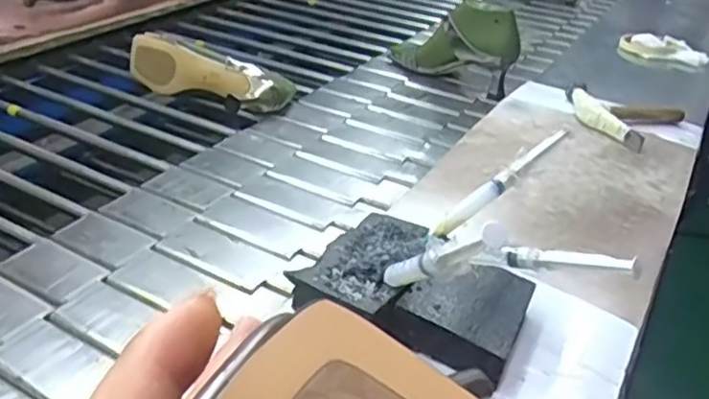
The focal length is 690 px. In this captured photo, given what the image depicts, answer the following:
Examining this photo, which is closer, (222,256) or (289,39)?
(222,256)

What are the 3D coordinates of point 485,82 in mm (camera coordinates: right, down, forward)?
(213, -190, 1122)

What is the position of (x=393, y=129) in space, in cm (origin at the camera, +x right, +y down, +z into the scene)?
(5.6, -10.0, 99.2)

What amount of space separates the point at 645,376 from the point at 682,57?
0.70m

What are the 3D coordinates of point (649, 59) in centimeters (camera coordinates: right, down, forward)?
(51.9, -24.6, 121.4)

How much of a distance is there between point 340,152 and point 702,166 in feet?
6.06

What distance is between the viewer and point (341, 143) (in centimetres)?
93.7

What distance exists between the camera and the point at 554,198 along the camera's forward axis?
72.0 cm

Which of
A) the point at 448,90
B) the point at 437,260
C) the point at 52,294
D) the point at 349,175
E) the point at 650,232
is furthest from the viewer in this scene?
the point at 448,90

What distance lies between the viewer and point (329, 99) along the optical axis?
3.531 feet

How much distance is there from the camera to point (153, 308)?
0.62m

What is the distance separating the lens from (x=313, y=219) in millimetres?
760

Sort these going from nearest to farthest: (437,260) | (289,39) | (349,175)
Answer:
(437,260), (349,175), (289,39)

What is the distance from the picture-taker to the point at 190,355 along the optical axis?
14.5 cm

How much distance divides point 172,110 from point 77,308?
44.3 cm

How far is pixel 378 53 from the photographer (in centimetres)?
128.3

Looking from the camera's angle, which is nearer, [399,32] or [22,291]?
[22,291]

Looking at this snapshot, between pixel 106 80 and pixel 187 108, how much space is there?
0.550 ft

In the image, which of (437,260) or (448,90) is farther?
(448,90)

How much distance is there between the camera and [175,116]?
3.220 ft

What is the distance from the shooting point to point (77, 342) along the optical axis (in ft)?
1.88

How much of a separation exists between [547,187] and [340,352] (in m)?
0.60

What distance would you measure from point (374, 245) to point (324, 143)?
38.0cm
